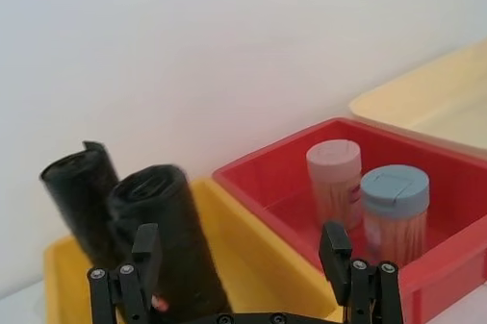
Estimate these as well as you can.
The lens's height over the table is 25.0 centimeters.
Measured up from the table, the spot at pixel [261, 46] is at 16.0 centimeters.
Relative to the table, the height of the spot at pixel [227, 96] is 11.7 centimeters.
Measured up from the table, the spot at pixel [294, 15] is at 18.2 centimeters.
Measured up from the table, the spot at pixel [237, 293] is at 0.0 centimeters.
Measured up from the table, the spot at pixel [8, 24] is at 25.8 centimeters.
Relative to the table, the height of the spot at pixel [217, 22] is 20.2 centimeters.
